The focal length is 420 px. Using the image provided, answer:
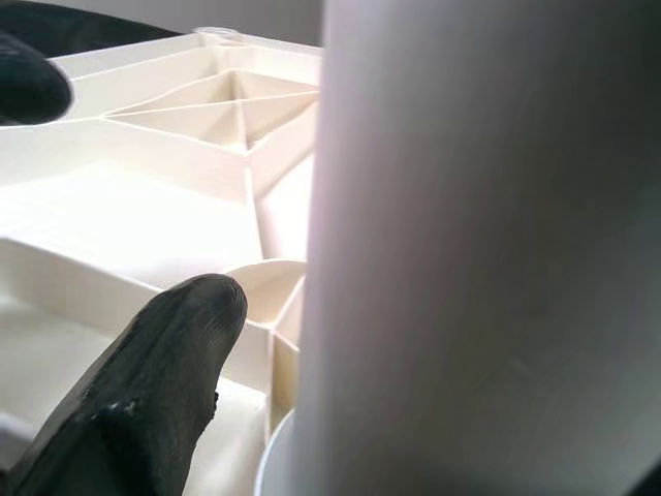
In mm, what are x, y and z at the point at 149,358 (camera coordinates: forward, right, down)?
(61, -26, 17)

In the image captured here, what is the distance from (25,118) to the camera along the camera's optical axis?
0.343 feet

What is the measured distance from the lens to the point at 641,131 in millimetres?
77

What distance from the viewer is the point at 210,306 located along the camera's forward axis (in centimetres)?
7.6

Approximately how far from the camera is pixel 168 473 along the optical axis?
0.229 feet

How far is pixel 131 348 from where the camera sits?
0.214 feet

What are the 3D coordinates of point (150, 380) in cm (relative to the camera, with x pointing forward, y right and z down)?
(5.7, -2.5, 1.9)

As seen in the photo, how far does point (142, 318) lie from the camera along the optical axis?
0.226 ft

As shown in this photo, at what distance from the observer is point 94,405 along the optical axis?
5.8 centimetres

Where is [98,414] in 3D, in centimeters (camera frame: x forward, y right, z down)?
(5.7, -3.2, 2.4)

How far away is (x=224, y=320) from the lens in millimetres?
82

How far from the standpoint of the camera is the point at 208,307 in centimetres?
7.5
